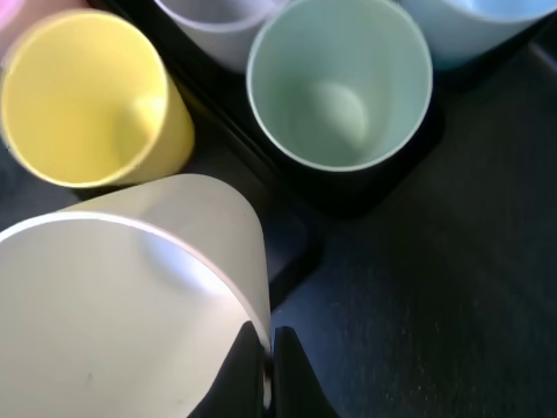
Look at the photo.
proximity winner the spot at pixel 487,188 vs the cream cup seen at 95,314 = cream cup seen at 95,314
